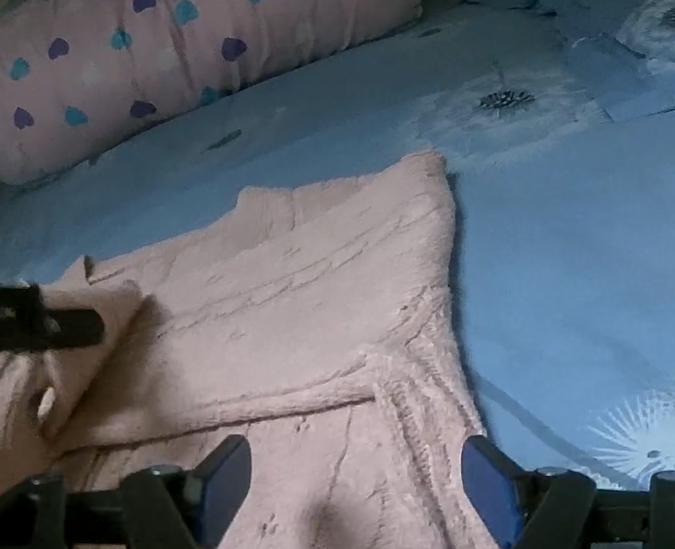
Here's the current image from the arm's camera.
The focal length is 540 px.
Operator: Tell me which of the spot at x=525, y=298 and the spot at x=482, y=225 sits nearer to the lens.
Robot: The spot at x=525, y=298.
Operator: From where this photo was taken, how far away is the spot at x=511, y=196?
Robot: 0.303m.
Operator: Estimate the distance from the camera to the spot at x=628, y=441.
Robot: 0.155m.
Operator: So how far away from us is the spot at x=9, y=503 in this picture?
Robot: 0.073m.
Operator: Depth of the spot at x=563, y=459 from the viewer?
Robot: 0.161m.
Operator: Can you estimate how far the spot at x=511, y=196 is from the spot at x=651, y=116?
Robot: 0.130m.
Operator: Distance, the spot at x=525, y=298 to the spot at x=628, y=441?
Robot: 0.089m.
